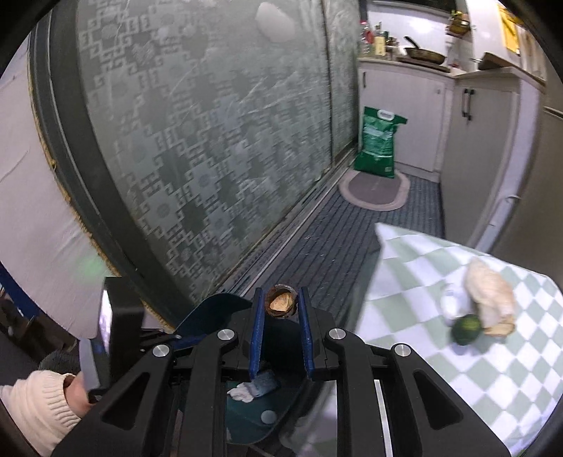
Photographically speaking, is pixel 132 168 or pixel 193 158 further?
pixel 193 158

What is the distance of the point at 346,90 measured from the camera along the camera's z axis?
1005 mm

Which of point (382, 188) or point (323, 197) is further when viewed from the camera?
point (382, 188)

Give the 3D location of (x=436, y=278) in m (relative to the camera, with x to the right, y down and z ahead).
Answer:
(0.143, 0.038, 0.160)

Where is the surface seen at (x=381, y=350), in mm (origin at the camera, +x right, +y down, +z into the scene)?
(40, 44, 70)

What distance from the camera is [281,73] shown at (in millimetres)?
485

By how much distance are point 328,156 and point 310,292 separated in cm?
63.6

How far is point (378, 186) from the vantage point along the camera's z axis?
1.10 meters

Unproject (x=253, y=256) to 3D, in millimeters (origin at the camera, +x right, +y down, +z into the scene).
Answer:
(-86, 57, 656)

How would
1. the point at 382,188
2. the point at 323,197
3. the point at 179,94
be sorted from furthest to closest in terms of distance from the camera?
the point at 382,188 > the point at 323,197 > the point at 179,94

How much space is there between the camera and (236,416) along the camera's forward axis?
0.39m

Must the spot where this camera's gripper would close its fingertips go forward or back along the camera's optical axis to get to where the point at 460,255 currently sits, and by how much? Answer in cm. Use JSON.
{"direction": "forward", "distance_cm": 3.4}

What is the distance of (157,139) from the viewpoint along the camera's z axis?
293 mm

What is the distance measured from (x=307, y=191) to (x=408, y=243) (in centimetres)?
70.7

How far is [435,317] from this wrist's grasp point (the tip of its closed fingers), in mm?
128

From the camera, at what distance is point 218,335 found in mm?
76

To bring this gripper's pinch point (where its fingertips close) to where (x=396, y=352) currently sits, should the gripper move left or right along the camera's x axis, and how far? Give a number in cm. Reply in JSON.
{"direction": "right", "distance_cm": 4.1}

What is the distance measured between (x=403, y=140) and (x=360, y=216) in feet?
2.17

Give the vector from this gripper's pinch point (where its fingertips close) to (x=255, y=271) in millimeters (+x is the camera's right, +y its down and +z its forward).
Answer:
(-83, 72, 545)

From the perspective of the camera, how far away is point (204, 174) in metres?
0.41

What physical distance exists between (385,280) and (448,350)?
8.2 cm

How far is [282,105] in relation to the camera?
0.54 meters

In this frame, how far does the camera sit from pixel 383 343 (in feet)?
0.40

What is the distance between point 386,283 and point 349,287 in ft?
1.83

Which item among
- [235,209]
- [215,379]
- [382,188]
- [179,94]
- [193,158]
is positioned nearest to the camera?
[215,379]

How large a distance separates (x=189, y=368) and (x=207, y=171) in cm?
41.7

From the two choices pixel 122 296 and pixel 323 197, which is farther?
pixel 323 197
